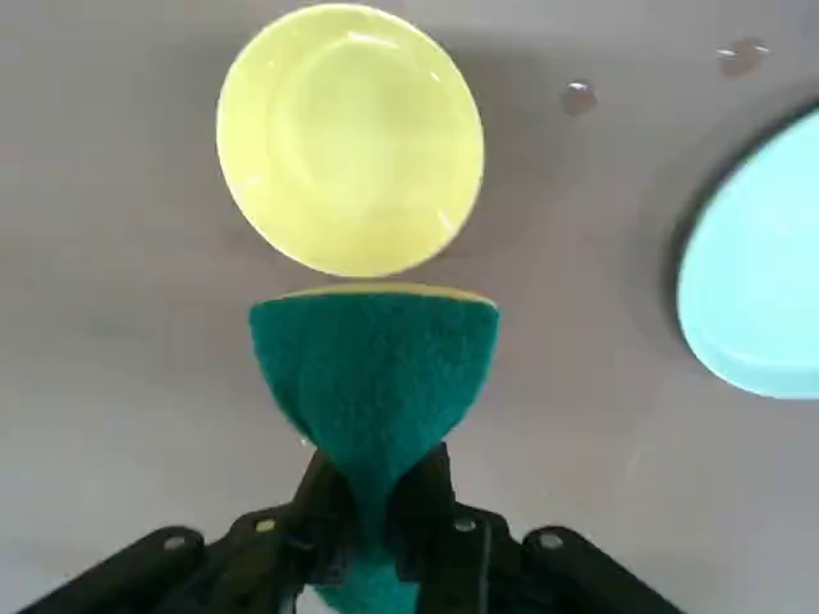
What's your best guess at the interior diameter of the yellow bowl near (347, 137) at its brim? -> 11.2 cm.
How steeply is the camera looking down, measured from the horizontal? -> 59 deg.
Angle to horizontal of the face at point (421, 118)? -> 21 deg.
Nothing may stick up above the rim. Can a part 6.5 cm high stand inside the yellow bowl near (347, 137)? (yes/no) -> No.
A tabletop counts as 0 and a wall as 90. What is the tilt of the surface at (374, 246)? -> 71 deg.
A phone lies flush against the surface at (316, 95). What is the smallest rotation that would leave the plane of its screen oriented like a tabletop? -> 6 deg.
